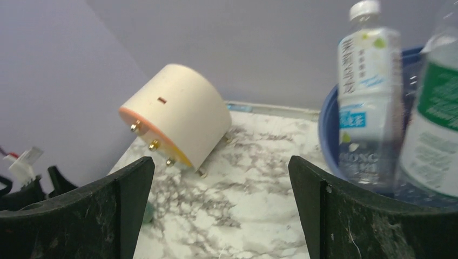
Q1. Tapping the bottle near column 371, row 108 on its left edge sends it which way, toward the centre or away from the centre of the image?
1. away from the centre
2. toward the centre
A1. 1

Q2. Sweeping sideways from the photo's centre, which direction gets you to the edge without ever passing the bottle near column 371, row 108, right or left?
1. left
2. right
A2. 1

